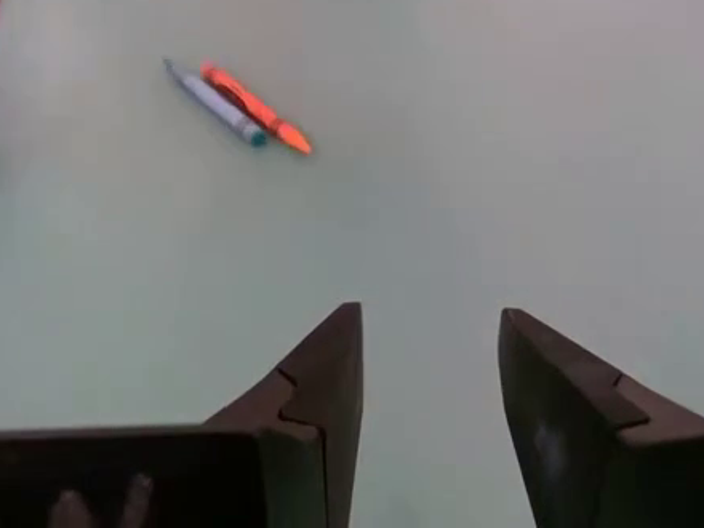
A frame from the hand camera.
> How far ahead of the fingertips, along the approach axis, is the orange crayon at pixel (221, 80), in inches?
Around 7.5 inches forward.
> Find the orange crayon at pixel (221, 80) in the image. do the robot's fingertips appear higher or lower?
In the image, the robot's fingertips appear lower than the orange crayon at pixel (221, 80).
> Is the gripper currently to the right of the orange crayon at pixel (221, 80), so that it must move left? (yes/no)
yes
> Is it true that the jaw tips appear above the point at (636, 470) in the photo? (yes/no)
Yes.
